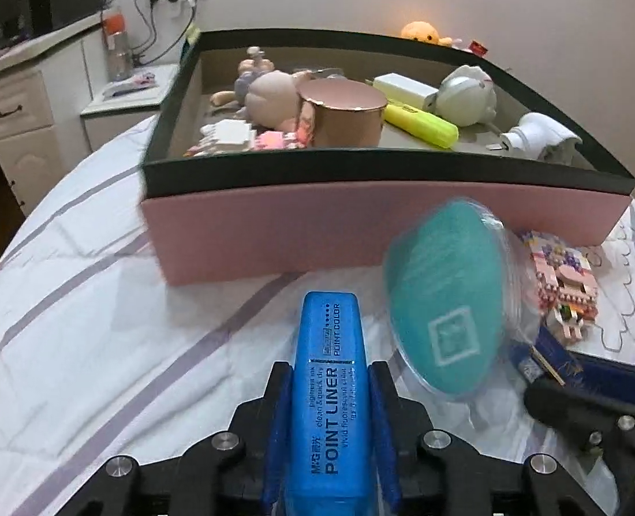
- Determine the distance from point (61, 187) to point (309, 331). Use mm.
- about 194 millimeters
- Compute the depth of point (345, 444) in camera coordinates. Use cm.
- about 9.0 centimeters
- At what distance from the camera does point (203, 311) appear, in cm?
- about 13.5 centimeters
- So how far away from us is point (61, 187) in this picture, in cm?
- about 18.7 centimeters
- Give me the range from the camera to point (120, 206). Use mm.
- about 173 millimeters
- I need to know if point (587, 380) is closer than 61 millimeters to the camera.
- no
